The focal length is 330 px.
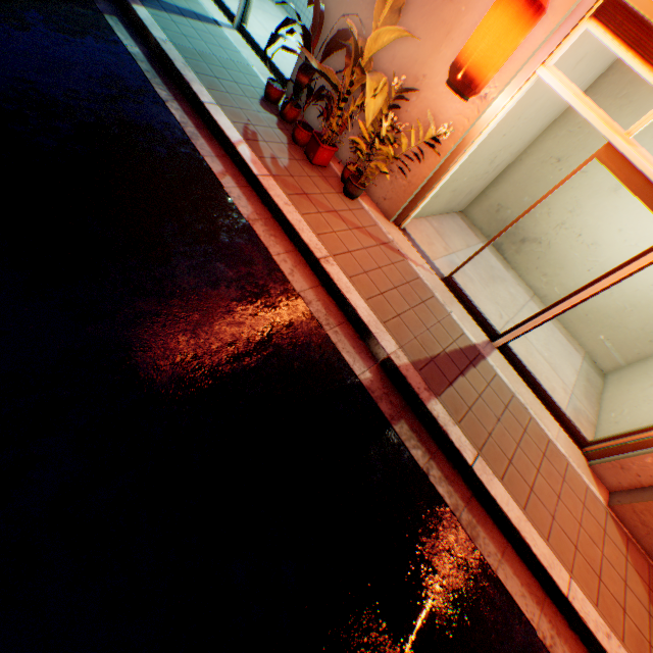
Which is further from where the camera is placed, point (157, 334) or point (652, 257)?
point (652, 257)

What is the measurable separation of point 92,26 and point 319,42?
10.4 ft

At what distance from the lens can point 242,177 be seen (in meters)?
4.27

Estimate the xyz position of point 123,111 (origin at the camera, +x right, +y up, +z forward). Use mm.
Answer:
(-2369, 2512, 3818)

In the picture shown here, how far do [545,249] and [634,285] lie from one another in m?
1.55

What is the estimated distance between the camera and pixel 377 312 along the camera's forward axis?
3.87 m

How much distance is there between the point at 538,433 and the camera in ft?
13.9

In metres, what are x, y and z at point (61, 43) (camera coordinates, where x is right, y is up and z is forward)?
(-3.16, 3.38, 3.90)

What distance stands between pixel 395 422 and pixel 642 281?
5699 mm

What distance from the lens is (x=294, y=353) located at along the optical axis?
321 cm

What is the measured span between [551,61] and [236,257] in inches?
160

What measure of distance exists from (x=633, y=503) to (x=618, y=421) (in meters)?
1.30

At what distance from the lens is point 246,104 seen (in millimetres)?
4957

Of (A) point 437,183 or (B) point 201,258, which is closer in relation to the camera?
(B) point 201,258

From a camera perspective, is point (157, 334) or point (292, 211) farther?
point (292, 211)

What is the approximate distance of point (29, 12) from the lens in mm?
3898

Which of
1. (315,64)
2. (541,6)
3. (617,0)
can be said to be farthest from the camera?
(315,64)

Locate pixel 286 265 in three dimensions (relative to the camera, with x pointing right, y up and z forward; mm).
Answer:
(-470, 707, 3805)

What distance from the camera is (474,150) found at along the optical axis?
4.88 m

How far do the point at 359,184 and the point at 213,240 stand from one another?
8.36 feet

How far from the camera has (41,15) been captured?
13.1 ft

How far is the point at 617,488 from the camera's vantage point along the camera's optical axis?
4.25 meters

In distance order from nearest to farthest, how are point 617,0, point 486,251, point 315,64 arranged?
point 617,0 < point 315,64 < point 486,251
